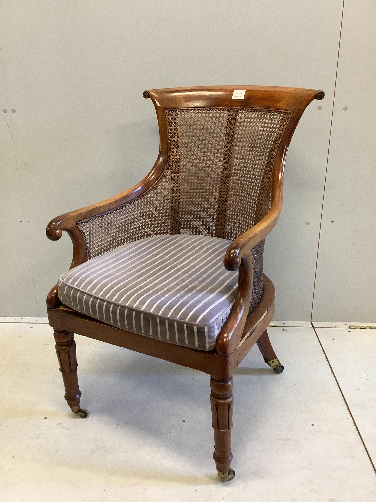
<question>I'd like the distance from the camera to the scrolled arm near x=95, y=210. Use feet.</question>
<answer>around 5.6 feet</answer>
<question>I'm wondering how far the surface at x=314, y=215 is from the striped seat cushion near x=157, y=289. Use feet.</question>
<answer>around 2.6 feet</answer>
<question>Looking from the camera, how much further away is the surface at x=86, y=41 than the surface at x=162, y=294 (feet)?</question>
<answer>around 1.4 feet</answer>
